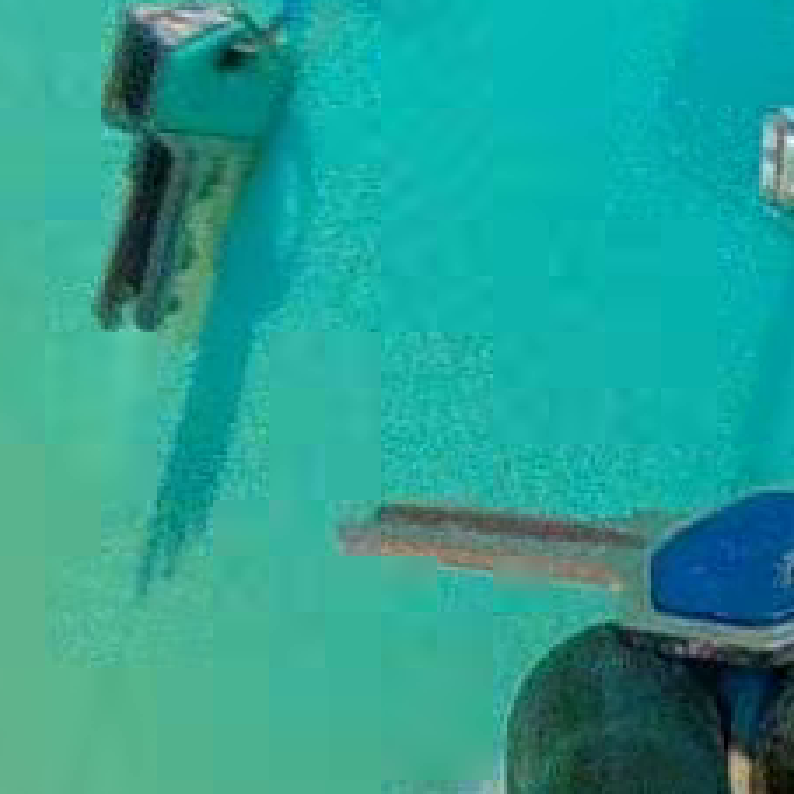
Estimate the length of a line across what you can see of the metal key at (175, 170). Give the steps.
True size: about 4.7 cm
Edge pixels: (137, 324), (216, 9)
Size in the image = sqrt((216 - 137)^2 + (324 - 9)^2) = 325 px
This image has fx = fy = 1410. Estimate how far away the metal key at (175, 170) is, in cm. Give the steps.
Distance from the camera = focal length * true size / size in the image = 1410 * 4.7 / 325 = 20.4 cm
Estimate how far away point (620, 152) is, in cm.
16.6
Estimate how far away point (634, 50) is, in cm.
16.2
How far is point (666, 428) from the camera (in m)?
0.169
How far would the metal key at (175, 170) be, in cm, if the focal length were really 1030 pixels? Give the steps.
Distance from the camera = focal length * true size / size in the image = 1030 * 4.7 / 325 = 14.9 cm
